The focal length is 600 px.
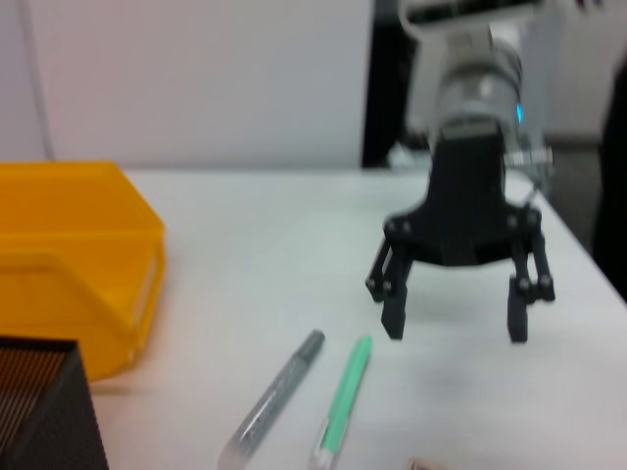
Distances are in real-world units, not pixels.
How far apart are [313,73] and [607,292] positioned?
1.367 ft

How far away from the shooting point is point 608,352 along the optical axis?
452 millimetres

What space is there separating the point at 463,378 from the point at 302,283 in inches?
6.67

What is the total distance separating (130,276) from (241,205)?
20.7 cm

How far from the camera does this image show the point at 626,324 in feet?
1.586

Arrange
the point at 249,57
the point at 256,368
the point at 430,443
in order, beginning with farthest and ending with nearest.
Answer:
the point at 249,57 > the point at 256,368 > the point at 430,443

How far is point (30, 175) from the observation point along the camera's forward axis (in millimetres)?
466

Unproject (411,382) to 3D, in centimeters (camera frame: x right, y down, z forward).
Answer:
(7.4, 10.3, 42.3)

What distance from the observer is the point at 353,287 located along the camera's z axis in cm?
53.0

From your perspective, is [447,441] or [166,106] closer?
[447,441]

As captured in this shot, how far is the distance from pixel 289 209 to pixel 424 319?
0.781 feet

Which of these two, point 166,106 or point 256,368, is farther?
point 166,106

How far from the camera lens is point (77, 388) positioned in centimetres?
29.5

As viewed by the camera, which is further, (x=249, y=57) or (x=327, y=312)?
(x=249, y=57)

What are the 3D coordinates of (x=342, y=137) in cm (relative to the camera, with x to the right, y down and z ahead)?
(4.6, -13.1, 78.3)

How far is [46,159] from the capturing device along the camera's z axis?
2.506 feet

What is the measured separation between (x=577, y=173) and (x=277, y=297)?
96.30 inches

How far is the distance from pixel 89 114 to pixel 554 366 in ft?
1.952

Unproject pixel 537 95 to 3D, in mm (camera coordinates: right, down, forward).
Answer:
(747, -461, 1956)

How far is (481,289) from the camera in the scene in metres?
0.526

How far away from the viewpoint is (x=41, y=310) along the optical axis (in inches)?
14.91

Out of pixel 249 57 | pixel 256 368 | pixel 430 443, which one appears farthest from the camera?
pixel 249 57

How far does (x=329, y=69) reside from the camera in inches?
29.12
